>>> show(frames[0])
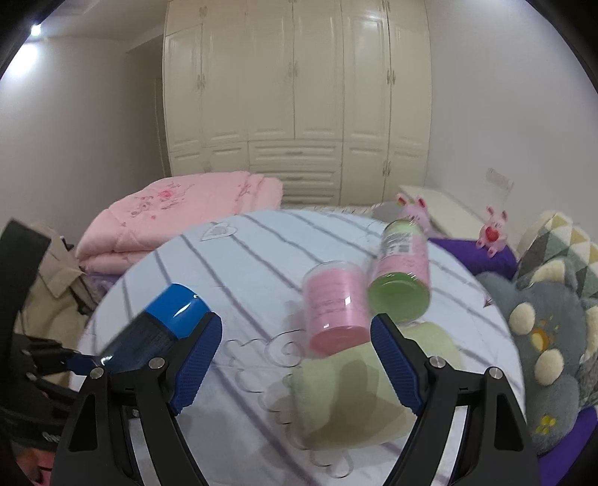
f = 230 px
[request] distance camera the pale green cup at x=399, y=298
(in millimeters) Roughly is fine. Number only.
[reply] 203
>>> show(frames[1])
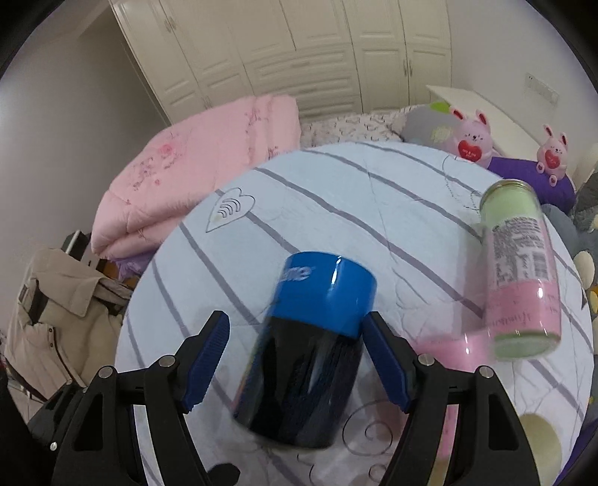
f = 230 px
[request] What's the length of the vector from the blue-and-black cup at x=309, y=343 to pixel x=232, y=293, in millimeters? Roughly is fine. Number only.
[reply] 115
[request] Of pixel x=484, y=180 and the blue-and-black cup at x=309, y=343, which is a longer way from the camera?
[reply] pixel x=484, y=180
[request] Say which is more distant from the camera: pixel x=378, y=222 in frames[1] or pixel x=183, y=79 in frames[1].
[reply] pixel x=183, y=79 in frames[1]
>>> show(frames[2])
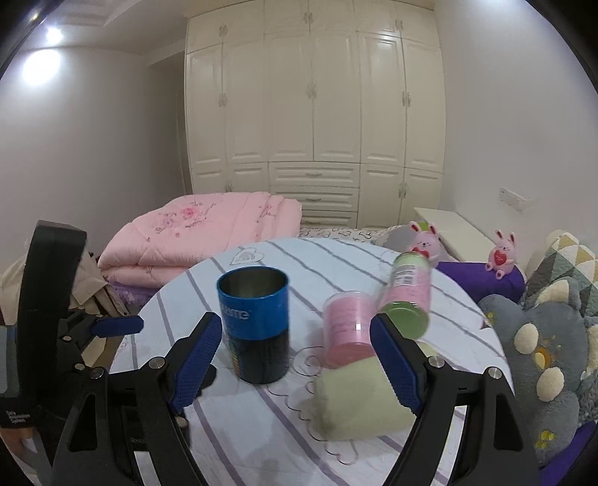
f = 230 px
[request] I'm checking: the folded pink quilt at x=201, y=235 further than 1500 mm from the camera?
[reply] No.
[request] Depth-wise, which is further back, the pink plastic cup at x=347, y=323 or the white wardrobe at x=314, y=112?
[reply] white wardrobe
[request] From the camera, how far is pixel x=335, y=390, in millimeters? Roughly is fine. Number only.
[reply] 148
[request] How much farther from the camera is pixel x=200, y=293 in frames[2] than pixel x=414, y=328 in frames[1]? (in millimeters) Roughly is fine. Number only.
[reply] 201
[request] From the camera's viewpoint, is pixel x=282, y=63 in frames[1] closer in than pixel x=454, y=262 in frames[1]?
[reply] No.
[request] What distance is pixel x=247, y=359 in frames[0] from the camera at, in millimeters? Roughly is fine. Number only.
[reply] 190
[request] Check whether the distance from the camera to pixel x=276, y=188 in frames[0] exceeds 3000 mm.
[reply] No.
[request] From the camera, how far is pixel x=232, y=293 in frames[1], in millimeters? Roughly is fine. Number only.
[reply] 199
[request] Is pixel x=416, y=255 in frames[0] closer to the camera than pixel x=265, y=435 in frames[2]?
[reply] No.
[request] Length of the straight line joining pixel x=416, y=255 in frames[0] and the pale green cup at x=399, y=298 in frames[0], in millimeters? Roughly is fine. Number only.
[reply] 50
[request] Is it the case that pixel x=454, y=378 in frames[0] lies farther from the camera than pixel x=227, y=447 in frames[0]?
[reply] No.
